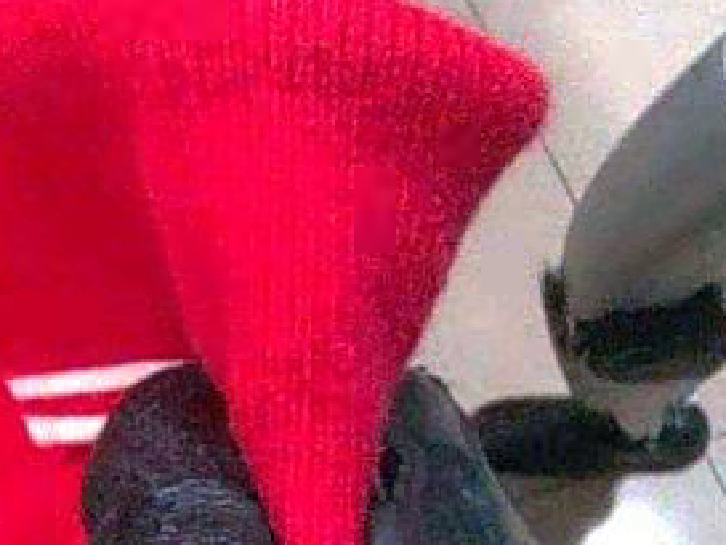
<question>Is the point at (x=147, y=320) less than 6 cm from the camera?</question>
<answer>no</answer>
